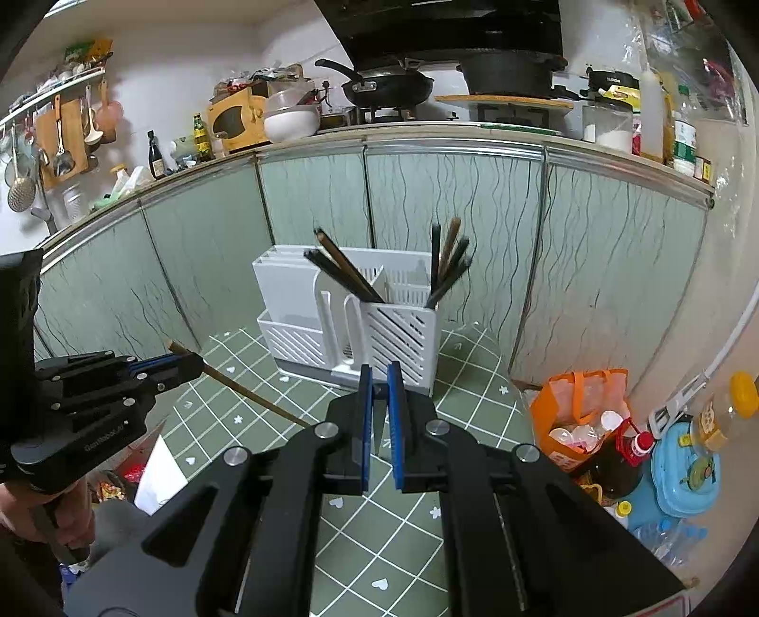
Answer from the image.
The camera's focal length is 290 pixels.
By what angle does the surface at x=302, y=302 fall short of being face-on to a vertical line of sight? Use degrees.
~88°
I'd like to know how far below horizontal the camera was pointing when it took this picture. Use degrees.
~36°
